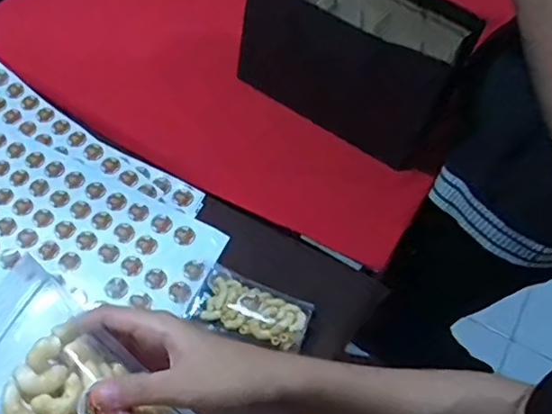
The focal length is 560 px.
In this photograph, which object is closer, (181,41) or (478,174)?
(478,174)

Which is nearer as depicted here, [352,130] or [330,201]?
[352,130]

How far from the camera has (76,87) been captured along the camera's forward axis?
48.17 inches

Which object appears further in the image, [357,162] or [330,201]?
[330,201]

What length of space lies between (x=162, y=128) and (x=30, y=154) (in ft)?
1.382

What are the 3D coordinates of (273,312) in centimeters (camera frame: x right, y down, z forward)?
(-0.6, 13.4, 71.3)

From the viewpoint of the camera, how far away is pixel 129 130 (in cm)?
125.0

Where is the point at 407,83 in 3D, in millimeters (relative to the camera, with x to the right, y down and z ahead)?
(157, -152, 743)

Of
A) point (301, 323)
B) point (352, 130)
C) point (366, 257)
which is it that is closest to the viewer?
point (301, 323)

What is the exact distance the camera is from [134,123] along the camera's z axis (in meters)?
1.236

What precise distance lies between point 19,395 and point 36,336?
3.5 cm

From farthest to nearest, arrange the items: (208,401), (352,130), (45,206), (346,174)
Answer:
(346,174), (352,130), (45,206), (208,401)

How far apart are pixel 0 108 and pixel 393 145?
2.025 ft

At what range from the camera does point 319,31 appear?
30.32 inches

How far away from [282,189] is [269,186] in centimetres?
2.9

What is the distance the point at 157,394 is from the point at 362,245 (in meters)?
0.851

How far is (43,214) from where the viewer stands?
77.0 centimetres

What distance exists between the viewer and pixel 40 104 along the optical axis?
0.868 metres

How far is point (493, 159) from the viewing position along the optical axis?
0.763 meters

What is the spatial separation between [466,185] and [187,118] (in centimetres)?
57.6

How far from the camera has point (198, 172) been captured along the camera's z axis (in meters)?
1.244

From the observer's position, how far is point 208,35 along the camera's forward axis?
1.023 meters

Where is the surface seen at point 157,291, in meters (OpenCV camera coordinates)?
(-0.163, 0.115, 0.741)
